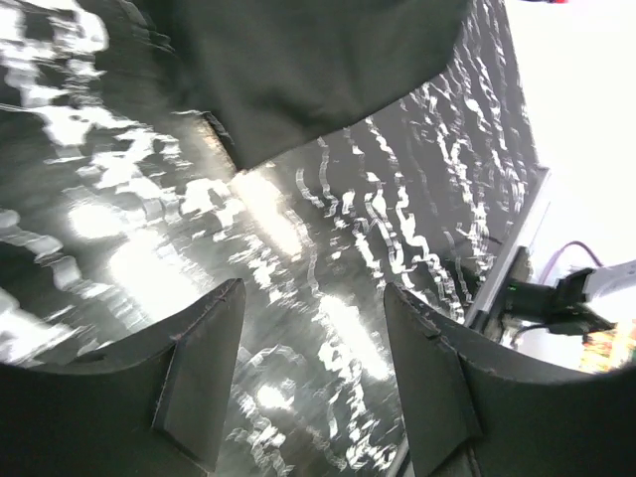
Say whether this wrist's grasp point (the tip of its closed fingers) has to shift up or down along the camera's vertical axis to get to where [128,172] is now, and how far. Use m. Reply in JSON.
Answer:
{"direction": "up", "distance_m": 0.062}

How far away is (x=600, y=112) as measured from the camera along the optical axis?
0.660 m

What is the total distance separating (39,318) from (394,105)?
1.180ft

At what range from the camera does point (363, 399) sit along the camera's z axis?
1.345ft

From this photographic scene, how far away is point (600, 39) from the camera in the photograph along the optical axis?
589 mm

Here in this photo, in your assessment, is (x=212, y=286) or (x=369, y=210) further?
(x=369, y=210)

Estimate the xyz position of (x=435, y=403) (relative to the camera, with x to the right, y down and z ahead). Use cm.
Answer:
(2.6, 3.7, 8.8)

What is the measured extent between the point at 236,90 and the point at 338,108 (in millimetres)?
81

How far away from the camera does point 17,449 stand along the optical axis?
44 millimetres

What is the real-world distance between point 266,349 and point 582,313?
0.468 m

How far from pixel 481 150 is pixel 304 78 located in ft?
1.246

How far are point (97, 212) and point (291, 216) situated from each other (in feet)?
0.479

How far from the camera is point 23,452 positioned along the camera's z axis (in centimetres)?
4.5

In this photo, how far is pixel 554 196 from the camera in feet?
2.635

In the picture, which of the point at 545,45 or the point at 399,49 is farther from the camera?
the point at 545,45

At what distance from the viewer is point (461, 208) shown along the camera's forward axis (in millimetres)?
530

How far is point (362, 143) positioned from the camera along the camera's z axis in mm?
381

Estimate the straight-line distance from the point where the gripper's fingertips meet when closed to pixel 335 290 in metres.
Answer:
0.221

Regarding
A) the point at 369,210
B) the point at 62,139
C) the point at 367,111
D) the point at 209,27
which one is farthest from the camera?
the point at 369,210

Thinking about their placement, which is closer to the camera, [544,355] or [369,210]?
[369,210]

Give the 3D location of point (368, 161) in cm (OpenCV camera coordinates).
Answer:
(4.9, -8.1, 38.8)

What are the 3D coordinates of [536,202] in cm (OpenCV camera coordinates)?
(41.4, -7.6, 73.5)

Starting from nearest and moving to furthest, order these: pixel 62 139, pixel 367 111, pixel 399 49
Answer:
1. pixel 62 139
2. pixel 399 49
3. pixel 367 111

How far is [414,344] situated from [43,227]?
205 mm

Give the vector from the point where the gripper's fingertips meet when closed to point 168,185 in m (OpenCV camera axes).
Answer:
(-0.097, -0.056, 0.103)

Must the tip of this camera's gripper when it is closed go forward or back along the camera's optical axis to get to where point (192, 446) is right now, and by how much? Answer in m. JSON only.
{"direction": "back", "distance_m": 0.057}

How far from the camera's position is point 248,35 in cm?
25.1
